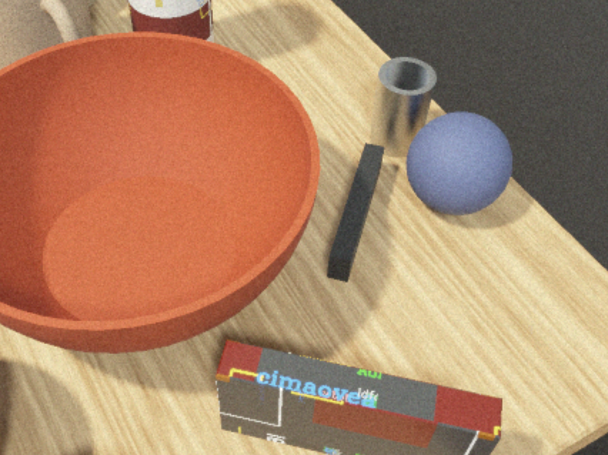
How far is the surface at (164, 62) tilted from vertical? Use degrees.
12
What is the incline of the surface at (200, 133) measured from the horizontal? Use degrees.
55
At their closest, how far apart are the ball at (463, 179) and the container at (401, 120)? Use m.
0.01
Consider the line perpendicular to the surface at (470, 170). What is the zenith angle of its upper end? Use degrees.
50
